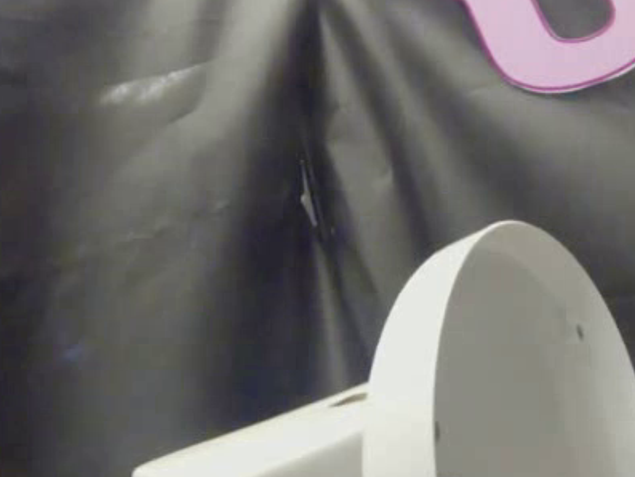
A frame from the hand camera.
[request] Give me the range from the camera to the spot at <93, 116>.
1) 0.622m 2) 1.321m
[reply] 1) 0.622m
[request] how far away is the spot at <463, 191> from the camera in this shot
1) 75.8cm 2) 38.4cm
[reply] 1) 75.8cm
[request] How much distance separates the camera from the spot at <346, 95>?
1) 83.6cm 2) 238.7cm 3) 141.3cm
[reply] 1) 83.6cm
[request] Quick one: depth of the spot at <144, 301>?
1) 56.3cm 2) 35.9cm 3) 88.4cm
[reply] 1) 56.3cm
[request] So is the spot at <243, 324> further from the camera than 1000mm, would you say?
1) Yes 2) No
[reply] 2) No
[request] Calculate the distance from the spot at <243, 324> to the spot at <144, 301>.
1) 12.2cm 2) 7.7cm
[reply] 1) 12.2cm
